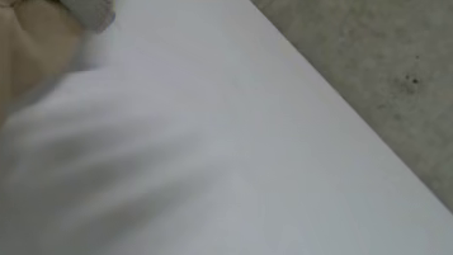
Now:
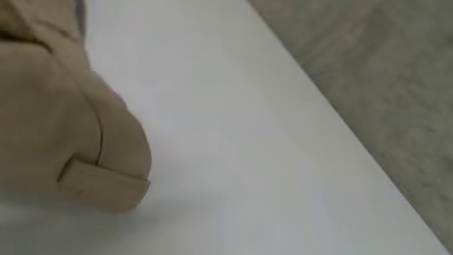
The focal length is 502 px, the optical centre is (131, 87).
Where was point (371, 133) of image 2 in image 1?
[329, 66]
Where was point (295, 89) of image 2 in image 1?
[258, 33]
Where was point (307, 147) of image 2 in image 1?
[277, 86]
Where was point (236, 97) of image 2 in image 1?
[210, 48]
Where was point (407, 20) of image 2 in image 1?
out of view
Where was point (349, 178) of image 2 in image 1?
[316, 109]
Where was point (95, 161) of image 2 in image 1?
moved
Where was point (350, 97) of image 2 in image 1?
[308, 34]
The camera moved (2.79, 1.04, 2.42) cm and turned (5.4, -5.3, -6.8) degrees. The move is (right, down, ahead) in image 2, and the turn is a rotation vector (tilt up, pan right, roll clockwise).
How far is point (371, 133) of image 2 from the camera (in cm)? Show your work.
Same point in image 1: (329, 66)
Lens distortion: small
With the camera's turn undone = (329, 66) rotated by (-5.4, 5.3, 6.8) degrees = (384, 141)
Disparity in x = 384 - 371 = 13 px
Pixels from centre = 384 - 131 = 253 px
Depth = (focal length × move right - pixels from centre × move ahead) / disparity = (502 × 2.79 - 253 × 2.42) / 13 = (1400.58 - 612.26) / 13 = 788.32 / 13 = 60.6 cm
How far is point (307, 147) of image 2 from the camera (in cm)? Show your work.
Same point in image 1: (277, 86)
Lens distortion: small
With the camera's turn undone = (277, 86) rotated by (-5.4, 5.3, 6.8) degrees = (326, 155)
Disparity in x = 326 - 307 = 19 px
Pixels from centre = 326 - 131 = 195 px
Depth = (focal length × move right - pixels from centre × move ahead) / disparity = (502 × 2.79 - 195 × 2.42) / 19 = (1400.58 - 471.9) / 19 = 928.68 / 19 = 48.9 cm
